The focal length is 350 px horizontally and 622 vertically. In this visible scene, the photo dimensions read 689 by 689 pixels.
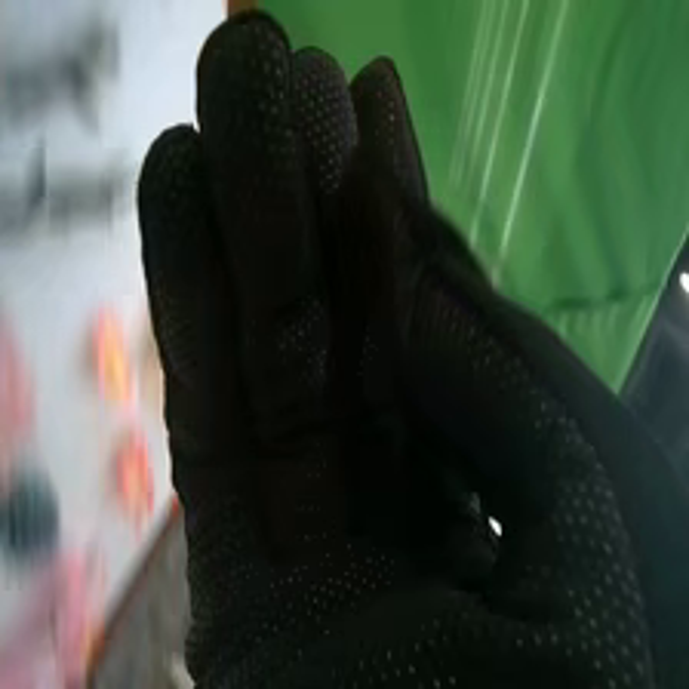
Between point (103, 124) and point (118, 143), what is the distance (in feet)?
0.049

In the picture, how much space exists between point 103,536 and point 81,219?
0.164 meters

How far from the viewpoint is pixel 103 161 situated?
0.239 meters

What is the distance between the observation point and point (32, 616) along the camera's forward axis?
255mm

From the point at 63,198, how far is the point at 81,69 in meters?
0.047

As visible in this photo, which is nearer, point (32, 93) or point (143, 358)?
point (32, 93)

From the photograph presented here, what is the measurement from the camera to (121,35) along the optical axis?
23.4 cm

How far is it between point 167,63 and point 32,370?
0.522 feet

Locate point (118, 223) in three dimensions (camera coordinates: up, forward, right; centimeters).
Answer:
(5.1, 26.1, -17.3)

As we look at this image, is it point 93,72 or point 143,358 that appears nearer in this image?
point 93,72

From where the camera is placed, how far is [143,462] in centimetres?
33.4

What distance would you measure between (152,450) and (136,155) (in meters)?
0.166

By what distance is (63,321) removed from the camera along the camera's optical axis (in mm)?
232

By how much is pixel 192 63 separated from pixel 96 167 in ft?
0.349

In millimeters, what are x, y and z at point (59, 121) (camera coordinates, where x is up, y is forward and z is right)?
(74, 206, -172)

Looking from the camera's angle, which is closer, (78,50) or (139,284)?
(78,50)

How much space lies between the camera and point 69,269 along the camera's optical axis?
0.230 m

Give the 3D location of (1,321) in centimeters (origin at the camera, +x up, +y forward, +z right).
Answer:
(0.7, 20.0, -20.0)

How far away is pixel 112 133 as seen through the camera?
242 millimetres

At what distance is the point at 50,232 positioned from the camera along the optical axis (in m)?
0.214

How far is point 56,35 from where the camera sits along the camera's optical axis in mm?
196
